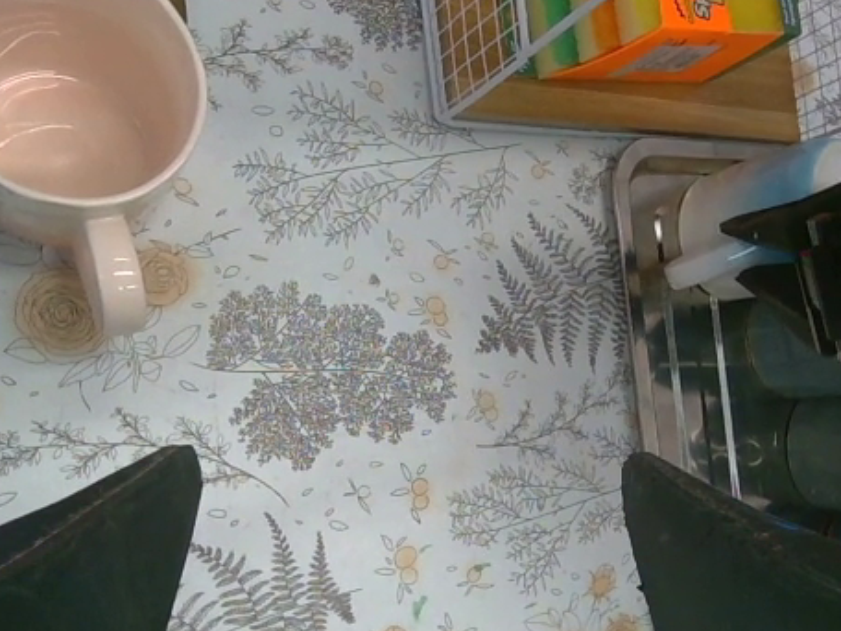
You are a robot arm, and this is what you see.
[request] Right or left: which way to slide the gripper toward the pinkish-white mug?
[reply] left
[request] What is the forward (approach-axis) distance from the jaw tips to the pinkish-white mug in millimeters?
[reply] 202
